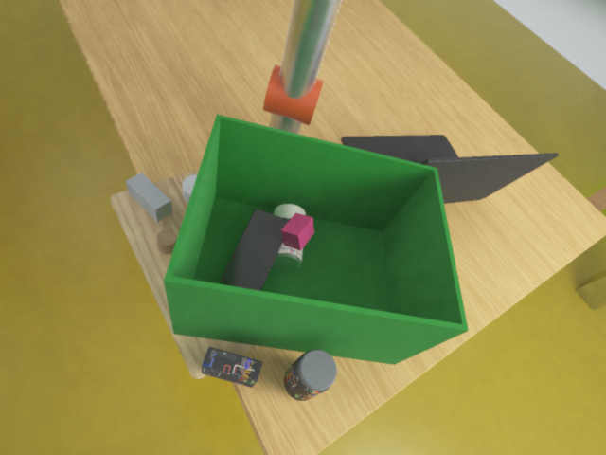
If I'm looking through this camera, how far away is the cylinder located at 167,241 in cm? Leave out the unit. 63.6
farther from camera: the block located at 297,231 than the surface at 219,442? (yes/no) No.
Distance between the surface at 342,179 and the box located at 149,196 please
Use cm. Leave out the unit. 36.9
Depth estimate for the box located at 149,196, please. Use cm. Leave out the unit. 66.7
How far are the cylinder located at 167,241 and the surface at 162,33 from each other in cm? Leave out the unit. 70.7
Give me the range from the camera to the surface at 65,296. Use cm. Leave out the unit. 134.7
Could you estimate how far the surface at 349,120 is from the camera in cm? Leave out the unit. 100.8
